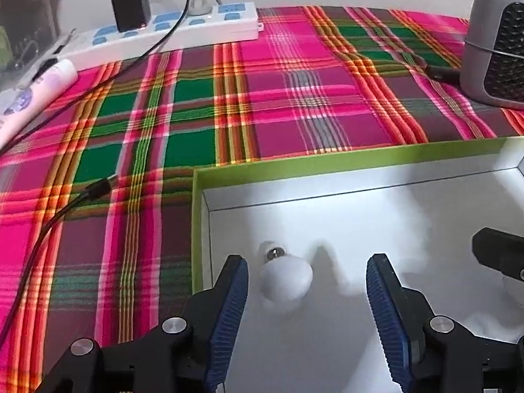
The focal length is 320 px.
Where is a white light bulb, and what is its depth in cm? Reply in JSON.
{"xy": [284, 278], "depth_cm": 13.7}
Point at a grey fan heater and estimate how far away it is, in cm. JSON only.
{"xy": [514, 55], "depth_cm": 23.1}
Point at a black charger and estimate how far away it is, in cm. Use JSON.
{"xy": [171, 29], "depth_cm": 30.9}
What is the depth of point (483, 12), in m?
0.223
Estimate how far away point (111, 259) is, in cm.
15.7
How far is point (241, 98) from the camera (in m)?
0.260
